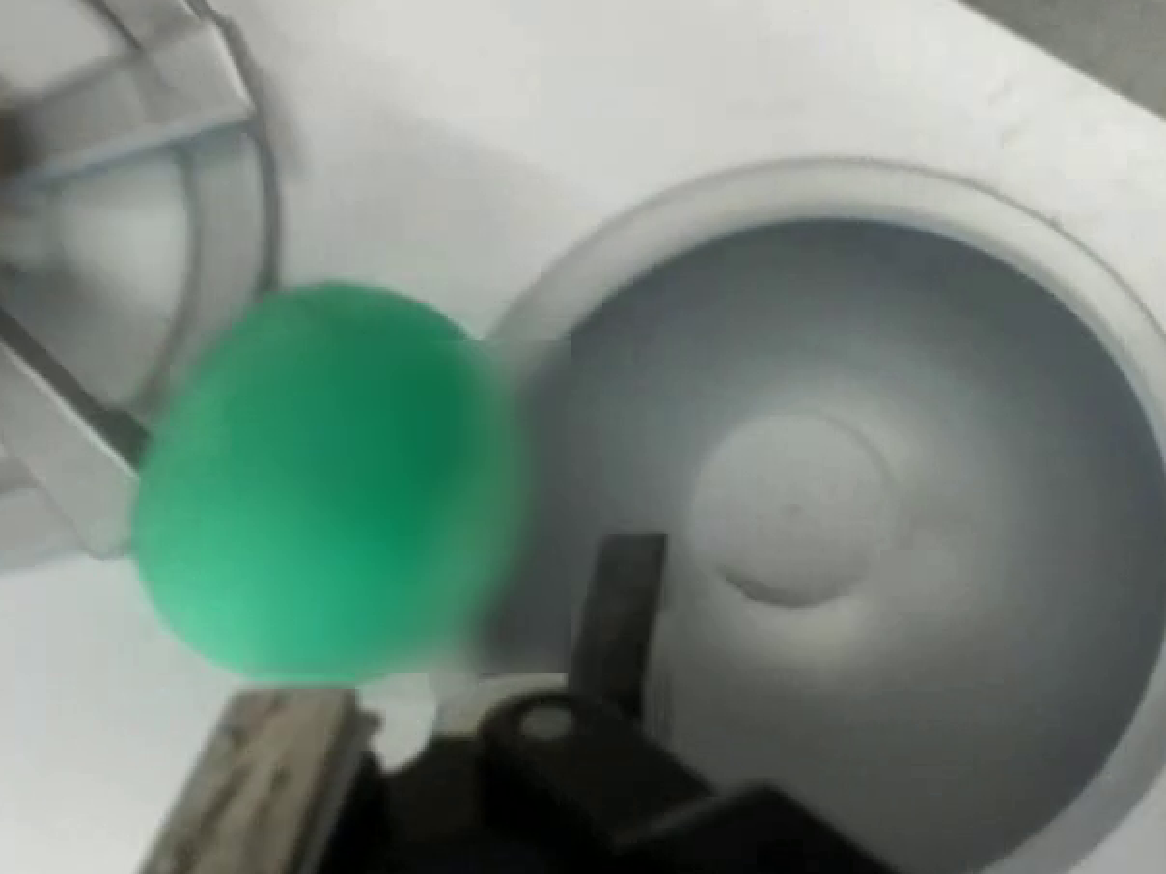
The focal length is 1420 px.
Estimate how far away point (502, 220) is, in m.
0.280
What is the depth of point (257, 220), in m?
0.269
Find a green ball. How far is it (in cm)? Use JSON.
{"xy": [329, 487], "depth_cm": 22.0}
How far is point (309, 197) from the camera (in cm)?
27.6
